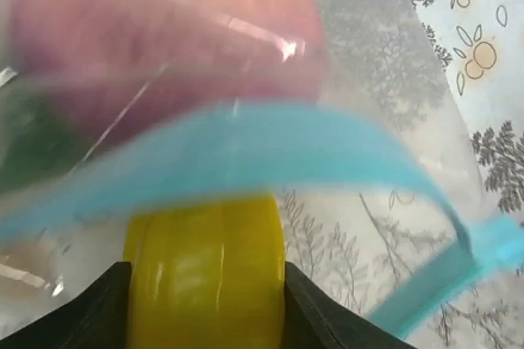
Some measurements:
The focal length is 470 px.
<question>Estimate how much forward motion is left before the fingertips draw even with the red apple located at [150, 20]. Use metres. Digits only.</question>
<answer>0.08</answer>
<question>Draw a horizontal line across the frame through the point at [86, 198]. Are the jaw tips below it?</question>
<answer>yes</answer>
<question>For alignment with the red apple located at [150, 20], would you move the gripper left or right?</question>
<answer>left</answer>
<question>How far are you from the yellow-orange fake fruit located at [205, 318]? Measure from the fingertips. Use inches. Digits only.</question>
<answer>1</answer>
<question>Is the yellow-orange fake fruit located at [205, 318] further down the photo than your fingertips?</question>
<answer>yes</answer>
